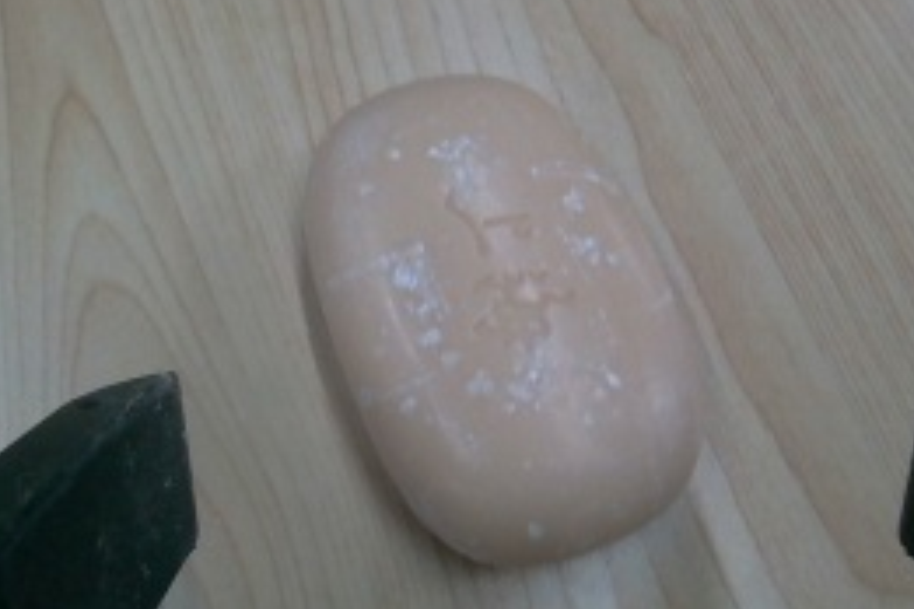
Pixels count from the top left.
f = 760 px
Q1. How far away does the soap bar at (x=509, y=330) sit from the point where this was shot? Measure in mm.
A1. Around 119 mm

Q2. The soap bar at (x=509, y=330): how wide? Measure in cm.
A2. Around 5.5 cm

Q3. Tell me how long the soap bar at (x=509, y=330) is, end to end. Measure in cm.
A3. Around 8.7 cm

